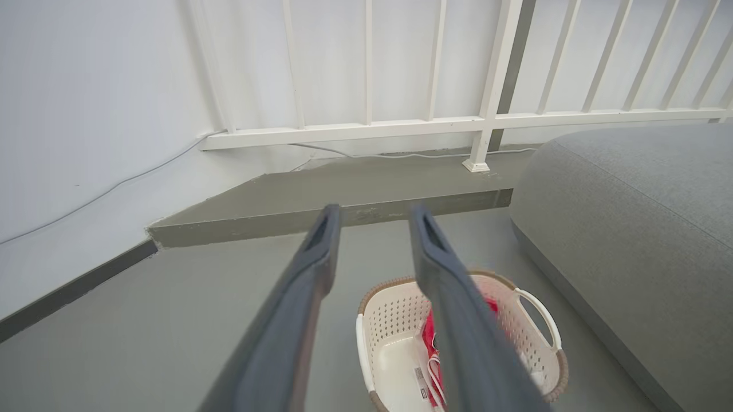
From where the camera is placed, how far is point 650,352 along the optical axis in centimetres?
39.5

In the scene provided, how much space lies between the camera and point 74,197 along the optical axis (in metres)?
0.574

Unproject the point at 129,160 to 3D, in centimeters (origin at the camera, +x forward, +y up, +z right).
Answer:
(63.7, 8.5, -55.1)

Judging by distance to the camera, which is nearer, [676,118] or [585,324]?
[585,324]

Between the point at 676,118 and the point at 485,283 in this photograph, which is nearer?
the point at 485,283

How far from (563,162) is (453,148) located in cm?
62.0

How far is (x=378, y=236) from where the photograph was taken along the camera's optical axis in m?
0.815

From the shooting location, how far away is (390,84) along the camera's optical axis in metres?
1.031

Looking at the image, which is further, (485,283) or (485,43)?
(485,43)

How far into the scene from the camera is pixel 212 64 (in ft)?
2.246

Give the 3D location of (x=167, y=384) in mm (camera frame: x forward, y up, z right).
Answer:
(484, -339, -357)

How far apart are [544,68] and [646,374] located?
103.4cm

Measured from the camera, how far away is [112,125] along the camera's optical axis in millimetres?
588

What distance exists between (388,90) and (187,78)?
2.120 ft

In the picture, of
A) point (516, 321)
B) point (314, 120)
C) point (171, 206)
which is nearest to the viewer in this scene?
point (516, 321)

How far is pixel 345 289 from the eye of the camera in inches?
26.06

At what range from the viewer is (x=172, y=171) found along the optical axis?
0.727 meters

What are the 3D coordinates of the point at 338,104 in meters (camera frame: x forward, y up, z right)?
(1.035, 0.342, -0.102)

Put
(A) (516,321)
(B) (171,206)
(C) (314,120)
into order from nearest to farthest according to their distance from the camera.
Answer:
(A) (516,321), (B) (171,206), (C) (314,120)

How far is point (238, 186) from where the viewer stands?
90.5 cm

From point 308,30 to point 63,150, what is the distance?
0.702 metres

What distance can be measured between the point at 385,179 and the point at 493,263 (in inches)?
16.35

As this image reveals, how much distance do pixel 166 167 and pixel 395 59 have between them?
2.598ft
